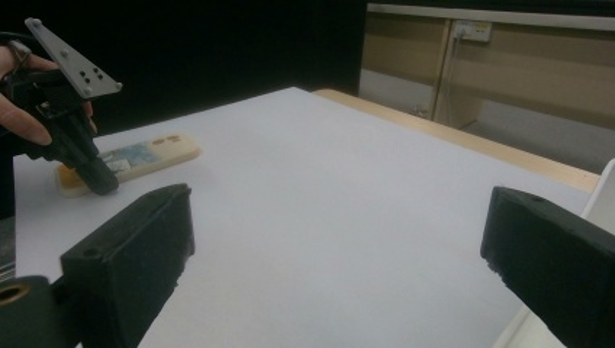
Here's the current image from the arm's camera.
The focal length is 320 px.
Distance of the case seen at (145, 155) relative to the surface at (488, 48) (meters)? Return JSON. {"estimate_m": 1.619}
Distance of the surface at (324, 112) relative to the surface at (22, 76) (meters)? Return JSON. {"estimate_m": 0.403}
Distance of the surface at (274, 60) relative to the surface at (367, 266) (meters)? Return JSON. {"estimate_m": 1.169}
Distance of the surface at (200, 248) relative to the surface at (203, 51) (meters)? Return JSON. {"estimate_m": 0.901}
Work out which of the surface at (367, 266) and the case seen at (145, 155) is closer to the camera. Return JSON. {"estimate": "surface at (367, 266)"}
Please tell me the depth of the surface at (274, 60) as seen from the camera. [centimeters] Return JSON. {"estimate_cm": 128.6}
